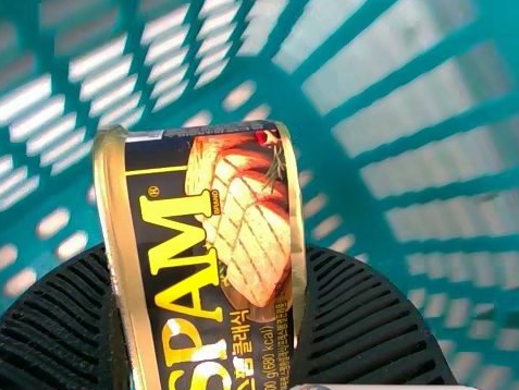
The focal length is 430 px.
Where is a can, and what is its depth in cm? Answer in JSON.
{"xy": [200, 203], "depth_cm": 10.3}
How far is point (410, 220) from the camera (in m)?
0.273
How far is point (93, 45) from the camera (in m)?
0.158
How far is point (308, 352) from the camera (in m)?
0.087
